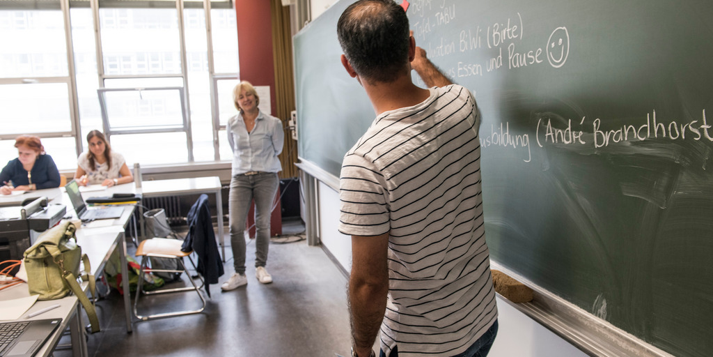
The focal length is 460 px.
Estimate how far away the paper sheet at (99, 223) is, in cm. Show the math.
Endpoints: (82, 224), (115, 221)
Actual size ≈ 22.0 cm
Apparent size = √((115 - 82)² + (224 - 221)²) = 33 px
Depth = focal length × actual size / apparent size = 460 × 22.0 / 33 = 306.7 cm
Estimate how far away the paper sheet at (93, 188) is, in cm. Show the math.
Endpoints: (79, 190), (107, 186)
Actual size ≈ 25.2 cm
Apparent size = √((107 - 79)² + (190 - 186)²) = 28 px
Depth = focal length × actual size / apparent size = 460 × 25.2 / 28 = 414.0 cm
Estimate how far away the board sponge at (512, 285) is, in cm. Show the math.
Endpoints: (491, 275), (533, 299)
Actual size ≈ 15.2 cm
Apparent size = √((533 - 491)² + (299 - 275)²) = 48 px
Depth = focal length × actual size / apparent size = 460 × 15.2 / 48 = 145.7 cm
